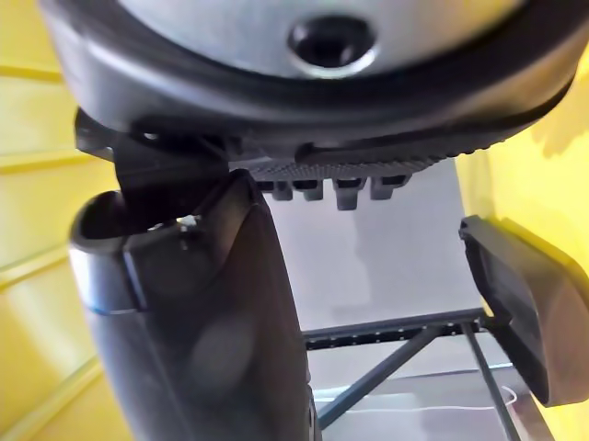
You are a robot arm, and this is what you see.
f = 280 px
pixel (306,383) range from camera - 8.9 centimetres
pixel (217,399)–pixel (156,204) distance - 4.6 centimetres
depth reading for pixel (476,121) - 6.4 centimetres
depth to pixel (213,105) - 5.6 centimetres
